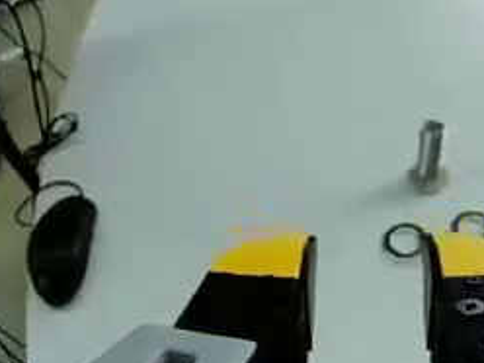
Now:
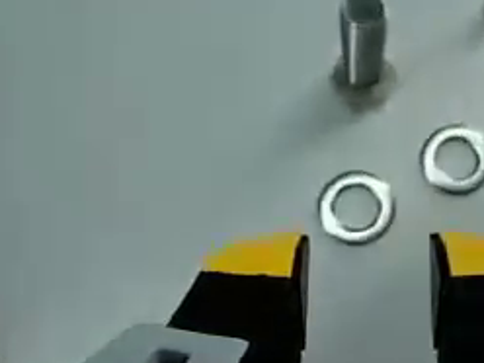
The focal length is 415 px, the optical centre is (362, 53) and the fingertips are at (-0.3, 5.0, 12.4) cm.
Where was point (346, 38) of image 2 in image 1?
[422, 144]
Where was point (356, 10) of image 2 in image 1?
[430, 127]
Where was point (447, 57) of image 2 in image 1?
[483, 174]
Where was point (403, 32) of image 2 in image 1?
[454, 152]
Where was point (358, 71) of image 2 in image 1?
[425, 164]
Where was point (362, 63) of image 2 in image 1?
[428, 158]
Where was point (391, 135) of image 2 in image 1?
[435, 212]
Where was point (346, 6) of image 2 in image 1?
[424, 127]
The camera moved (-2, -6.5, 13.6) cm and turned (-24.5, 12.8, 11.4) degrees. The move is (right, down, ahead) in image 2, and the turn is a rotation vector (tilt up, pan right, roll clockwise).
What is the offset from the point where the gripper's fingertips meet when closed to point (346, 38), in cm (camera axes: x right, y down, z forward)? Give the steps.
In image 1: (422, 144)
Lens distortion: small
With the camera's turn undone = (422, 144) rotated by (24.5, -12.8, -11.4) degrees = (327, -40)
Shift in y = -40 - 38 = -78 px
Pixels from centre = -40 - 53 = -93 px
Depth = (focal length * move down - pixels from centre * move ahead) / shift = (415 * (-6.5) - (-93) * 13.6) / (-78) = (-2697.5 - (-1264.8)) / (-78) = -1432.7 / (-78) = 18.4 cm
Right of the camera = (x - centre x) * depth / focal length = (346 - 362) * 18.4 / 415 = -0.7 cm
Down from the camera = (y - centre y) * depth / focal length = (38 - 53) * 18.4 / 415 = -0.7 cm
Offset = (right, down, depth) - fingertips = (-0.7, -0.7, 18.4) - (-0.3, 5.0, 12.4) = (-0.4, -5.7, 6.0) cm
Between the fingers? no
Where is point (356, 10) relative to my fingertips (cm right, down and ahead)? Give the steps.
In image 1: (430, 127)
Lens distortion: small
With the camera's turn undone = (430, 127) rotated by (24.5, -12.8, -11.4) degrees = (332, -59)
Shift in y = -59 - 10 = -69 px
Pixels from centre = -59 - 53 = -112 px
Depth = (focal length * move down - pixels from centre * move ahead) / shift = (415 * (-6.5) - (-112) * 13.6) / (-69) = (-2697.5 - (-1523.2)) / (-69) = -1174.3 / (-69) = 17.0 cm
Right of the camera = (x - centre x) * depth / focal length = (356 - 362) * 17.0 / 415 = -0.2 cm
Down from the camera = (y - centre y) * depth / focal length = (10 - 53) * 17.0 / 415 = -1.8 cm
Offset = (right, down, depth) - fingertips = (-0.2, -1.8, 17.0) - (-0.3, 5.0, 12.4) = (0.1, -6.8, 4.6) cm
Between the fingers? no
